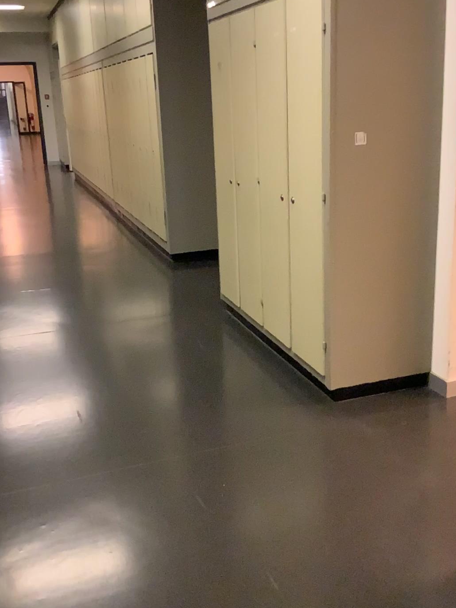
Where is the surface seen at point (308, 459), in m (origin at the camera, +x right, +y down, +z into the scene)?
(0.32, 0.62, 2.80)

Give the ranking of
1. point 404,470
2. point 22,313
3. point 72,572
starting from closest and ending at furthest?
1. point 72,572
2. point 404,470
3. point 22,313

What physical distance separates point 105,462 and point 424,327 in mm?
1598

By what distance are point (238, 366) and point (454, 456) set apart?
4.40 feet

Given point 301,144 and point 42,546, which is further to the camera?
point 301,144

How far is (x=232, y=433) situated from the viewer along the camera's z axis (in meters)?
3.05

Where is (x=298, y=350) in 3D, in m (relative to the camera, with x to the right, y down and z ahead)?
(0.35, 0.23, 3.53)

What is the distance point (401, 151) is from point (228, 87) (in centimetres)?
141

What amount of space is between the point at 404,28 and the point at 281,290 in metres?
1.39

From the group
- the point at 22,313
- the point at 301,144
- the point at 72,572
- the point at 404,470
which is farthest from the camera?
the point at 22,313

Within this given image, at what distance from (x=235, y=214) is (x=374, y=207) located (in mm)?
1302

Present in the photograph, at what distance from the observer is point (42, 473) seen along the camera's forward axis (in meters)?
2.79

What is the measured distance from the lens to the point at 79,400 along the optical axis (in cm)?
344

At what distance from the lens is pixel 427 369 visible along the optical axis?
3.42m

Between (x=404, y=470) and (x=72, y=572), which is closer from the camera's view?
(x=72, y=572)

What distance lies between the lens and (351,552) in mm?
2229

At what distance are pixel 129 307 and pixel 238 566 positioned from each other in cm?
287

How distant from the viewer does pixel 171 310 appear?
476cm

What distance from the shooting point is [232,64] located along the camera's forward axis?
156 inches

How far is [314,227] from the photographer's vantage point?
3180mm

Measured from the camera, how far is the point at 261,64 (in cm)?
351

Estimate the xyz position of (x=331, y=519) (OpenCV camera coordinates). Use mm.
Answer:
(353, 733, 2405)
